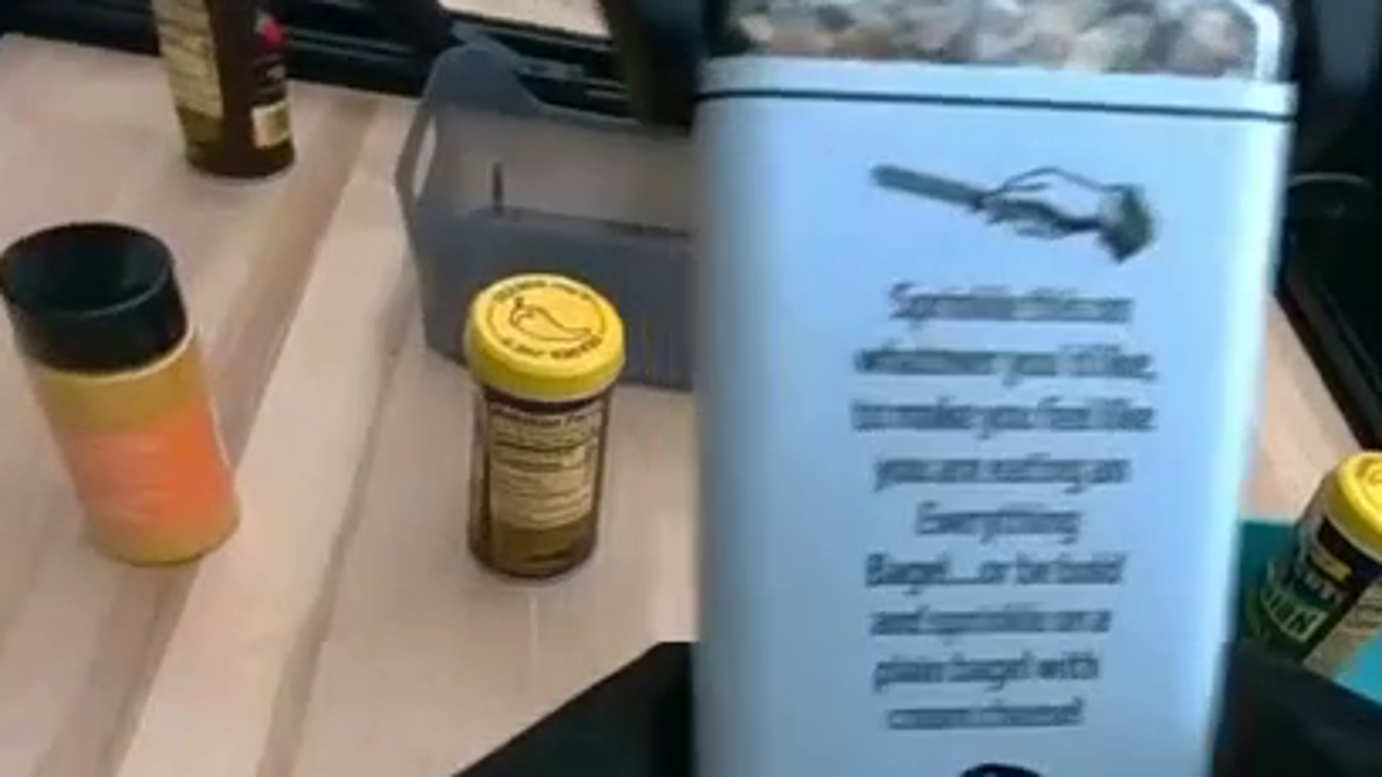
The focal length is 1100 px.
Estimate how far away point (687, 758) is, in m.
0.10
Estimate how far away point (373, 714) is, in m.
0.36
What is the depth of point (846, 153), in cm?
7.1
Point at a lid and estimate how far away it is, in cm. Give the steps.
Position in the image: (545, 329)
Edge pixels: (464, 337), (623, 337)
Span in pixels = 623 - 464 = 159 px
Physical span ≈ 4.8 cm
Distance = focal length × physical span / span in pixels = 1100 × 4.8 / 159 = 33.2 cm
